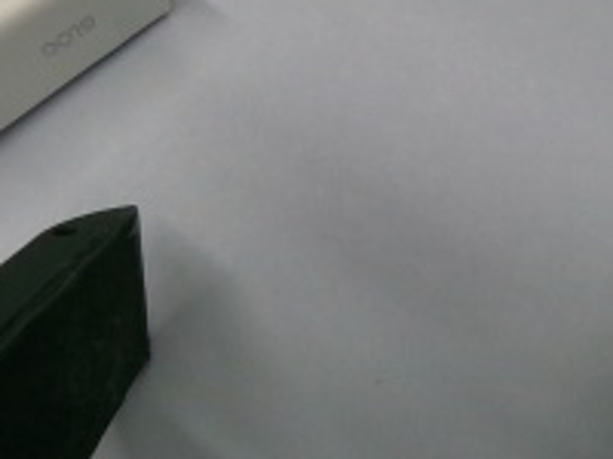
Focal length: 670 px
From the lens, point 157,96 is about 12.2 cm away.
From the lens, point 35,390 is about 6.5 cm away.
From the lens, point 179,179 is about 11.5 cm away.
From the lens, point 38,203 is about 11.4 cm away.
From the lens, point 35,142 is about 12.0 cm away.
From the lens, point 121,426 is about 9.8 cm away.
